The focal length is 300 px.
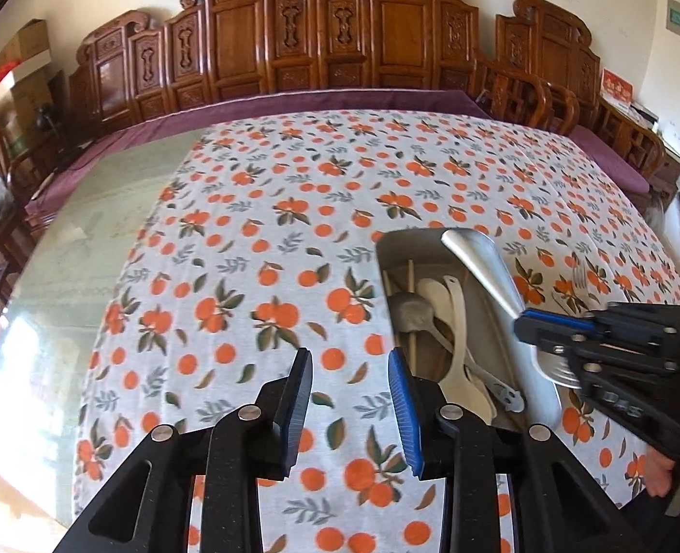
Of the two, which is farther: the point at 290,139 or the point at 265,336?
the point at 290,139

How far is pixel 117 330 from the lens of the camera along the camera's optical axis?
0.891 feet

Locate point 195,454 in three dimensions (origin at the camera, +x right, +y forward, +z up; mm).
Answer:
(-39, 62, -47)

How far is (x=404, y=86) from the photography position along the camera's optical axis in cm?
108.0

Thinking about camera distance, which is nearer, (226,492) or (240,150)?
(226,492)

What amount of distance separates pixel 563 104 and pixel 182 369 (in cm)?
116.8

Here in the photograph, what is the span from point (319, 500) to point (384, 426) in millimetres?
80

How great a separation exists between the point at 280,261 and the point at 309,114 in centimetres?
44.2

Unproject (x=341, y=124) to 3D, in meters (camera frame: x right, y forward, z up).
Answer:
(0.001, 0.559, 0.314)

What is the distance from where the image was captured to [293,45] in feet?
3.153

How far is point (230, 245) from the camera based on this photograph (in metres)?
0.346

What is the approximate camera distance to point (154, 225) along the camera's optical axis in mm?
380

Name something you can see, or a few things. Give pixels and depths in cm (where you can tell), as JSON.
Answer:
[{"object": "glass-topped table", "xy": [96, 224]}, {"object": "grey spoon", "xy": [412, 314], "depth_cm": 25.6}, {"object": "grey metal tray", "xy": [538, 391], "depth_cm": 19.3}, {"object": "tablecloth", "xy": [265, 253], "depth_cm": 33.5}]

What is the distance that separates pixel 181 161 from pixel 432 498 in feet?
2.125

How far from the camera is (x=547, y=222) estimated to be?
1.210ft

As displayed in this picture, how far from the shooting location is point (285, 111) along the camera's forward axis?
0.915m

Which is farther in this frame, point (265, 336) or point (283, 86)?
point (283, 86)

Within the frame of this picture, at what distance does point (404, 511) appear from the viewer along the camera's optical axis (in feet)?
0.557
